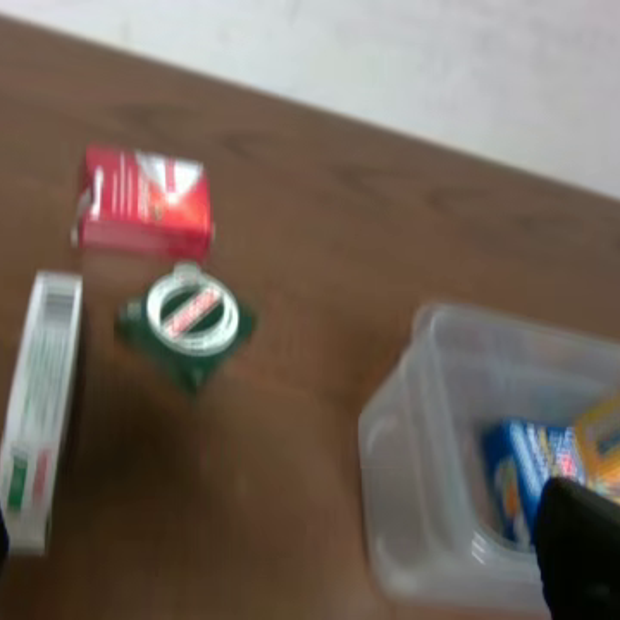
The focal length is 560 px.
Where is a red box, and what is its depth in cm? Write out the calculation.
Position in the image: (145, 214)
Opposite edges: (79, 194), (209, 211)
Apparent span = √((209 − 79)² + (211 − 194)²) = 131 px
True span ≈ 8.7 cm
Distance = focal length × true span / apparent span = 560 × 8.7 / 131 = 37.2 cm
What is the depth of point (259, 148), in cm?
50.4
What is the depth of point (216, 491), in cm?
30.2
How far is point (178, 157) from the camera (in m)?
0.463
